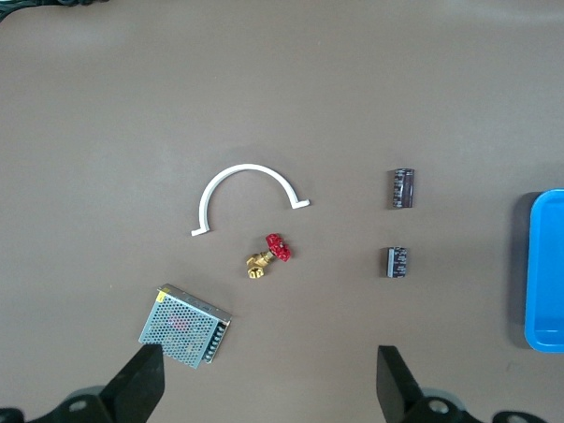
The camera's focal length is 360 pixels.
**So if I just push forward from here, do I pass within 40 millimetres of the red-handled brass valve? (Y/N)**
N.

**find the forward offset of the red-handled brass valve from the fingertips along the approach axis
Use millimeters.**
About 426 millimetres.

